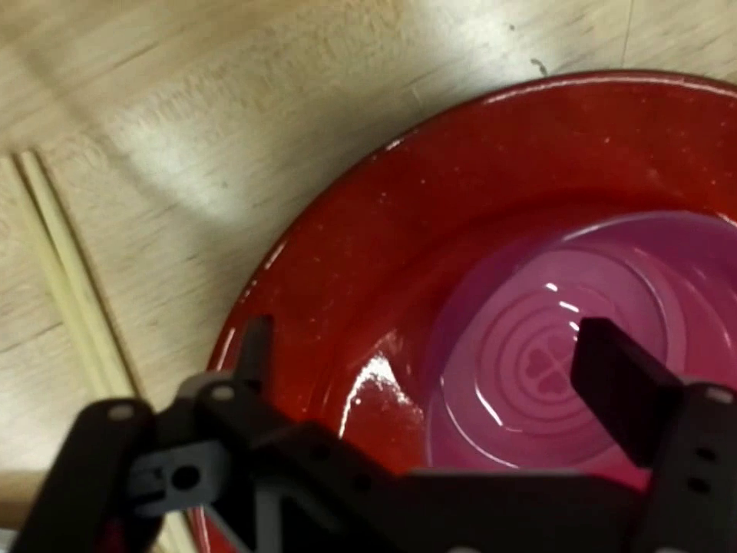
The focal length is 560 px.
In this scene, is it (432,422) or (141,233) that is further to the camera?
(432,422)

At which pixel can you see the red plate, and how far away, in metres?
(360, 253), 0.180 metres

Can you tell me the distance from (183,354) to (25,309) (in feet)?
0.18

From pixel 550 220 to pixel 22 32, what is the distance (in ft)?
0.56

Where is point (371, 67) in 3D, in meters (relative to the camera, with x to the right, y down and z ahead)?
(0.001, -0.066, 0.177)

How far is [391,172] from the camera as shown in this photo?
0.570 feet

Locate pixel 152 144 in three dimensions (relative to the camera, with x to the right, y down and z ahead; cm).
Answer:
(-6.8, -4.1, 17.2)

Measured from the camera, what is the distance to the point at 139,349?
0.19m

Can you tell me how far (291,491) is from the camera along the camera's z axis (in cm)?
8.6

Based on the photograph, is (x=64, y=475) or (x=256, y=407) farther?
(x=256, y=407)

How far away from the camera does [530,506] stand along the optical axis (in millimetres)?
89

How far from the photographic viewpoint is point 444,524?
0.243 ft

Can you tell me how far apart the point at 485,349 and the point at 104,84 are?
15.1 cm

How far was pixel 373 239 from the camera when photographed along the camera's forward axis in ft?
0.59

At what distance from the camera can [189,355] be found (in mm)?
194

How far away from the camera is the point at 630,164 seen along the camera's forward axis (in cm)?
18.3

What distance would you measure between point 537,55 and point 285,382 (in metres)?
0.13

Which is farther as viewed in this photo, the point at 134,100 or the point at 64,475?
the point at 134,100

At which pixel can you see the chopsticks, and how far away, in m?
(84,296), 0.178 m

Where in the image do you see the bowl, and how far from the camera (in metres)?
(545, 361), 0.204 metres
